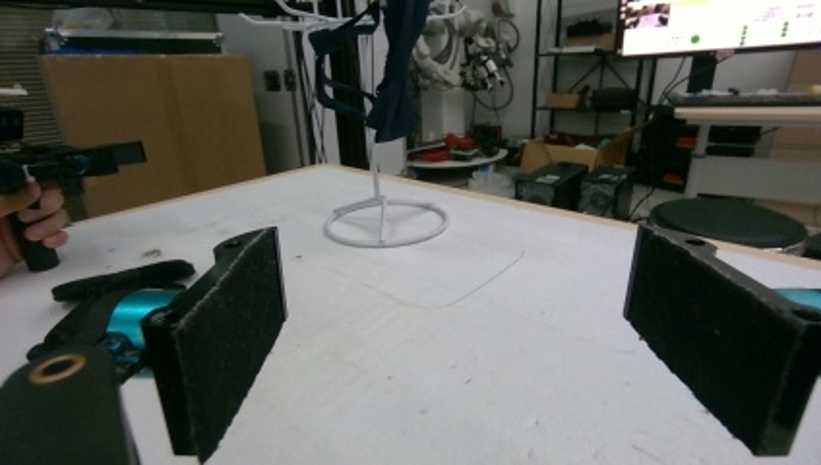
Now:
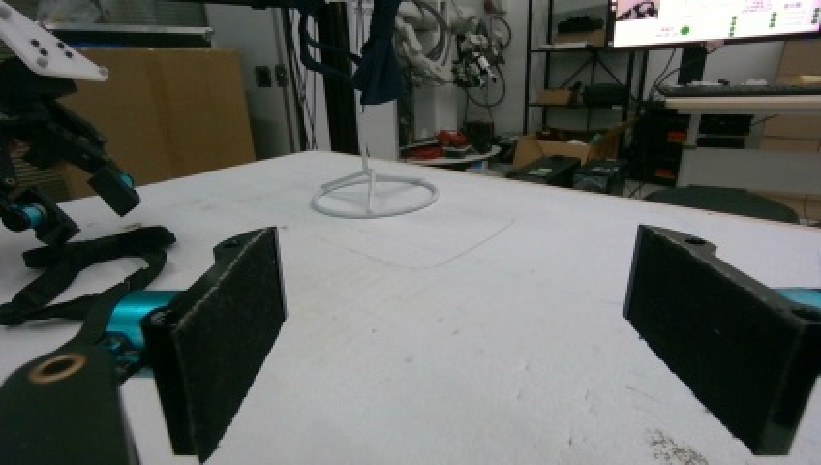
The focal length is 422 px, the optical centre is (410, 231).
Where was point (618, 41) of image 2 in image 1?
[627, 49]
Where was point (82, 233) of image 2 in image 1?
[103, 260]
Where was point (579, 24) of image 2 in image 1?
[588, 28]
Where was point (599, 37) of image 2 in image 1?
[608, 41]
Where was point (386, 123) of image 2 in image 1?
hidden
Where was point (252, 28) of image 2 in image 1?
[262, 33]
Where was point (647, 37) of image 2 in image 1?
[657, 45]
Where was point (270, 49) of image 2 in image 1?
[279, 53]
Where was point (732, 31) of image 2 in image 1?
[743, 41]
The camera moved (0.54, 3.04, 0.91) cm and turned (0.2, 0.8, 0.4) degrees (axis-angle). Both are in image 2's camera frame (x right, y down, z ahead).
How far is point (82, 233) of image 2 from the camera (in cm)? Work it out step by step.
Same point in image 1: (103, 260)
Lens distortion: small
With the camera's turn undone = (103, 260) rotated by (-0.2, -0.8, -0.4) degrees = (94, 264)
Disparity in y = 264 - 233 = 31 px
Pixels from centre = 264 - 231 = 33 px
Depth = (focal length * move down - pixels from centre * move ahead) / disparity = (422 * 3.04 - 33 * 0.91) / 31 = (1282.88 - 30.03) / 31 = 1252.85 / 31 = 40.4 cm
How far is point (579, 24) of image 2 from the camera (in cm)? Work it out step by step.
Same point in image 1: (588, 28)
Lens distortion: small
With the camera's turn undone = (588, 28) rotated by (-0.2, -0.8, -0.4) degrees = (579, 30)
Disparity in y = 30 - 24 = 6 px, too small to triangulate
Depth ≈ 285.9 cm
